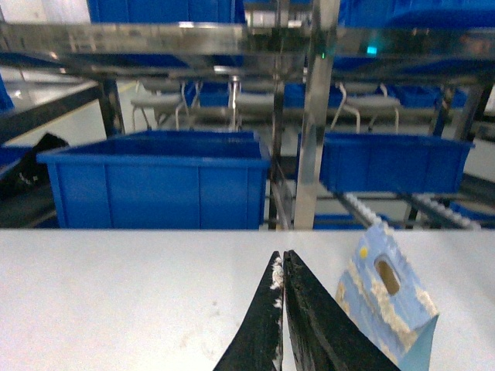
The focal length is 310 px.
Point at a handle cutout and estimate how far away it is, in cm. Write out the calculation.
Pixel: (385, 270)
Edge pixels: (379, 258), (397, 292)
Size in the image = sqrt((397 - 379)^2 + (292 - 258)^2) = 38 px
Actual size ≈ 3.9 cm
Depth = focal length * actual size / size in the image = 310 * 3.9 / 38 = 31.8 cm
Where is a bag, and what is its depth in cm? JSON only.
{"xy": [382, 295], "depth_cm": 30.2}
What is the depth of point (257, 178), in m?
0.639
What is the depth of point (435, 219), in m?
0.887
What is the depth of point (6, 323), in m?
0.406
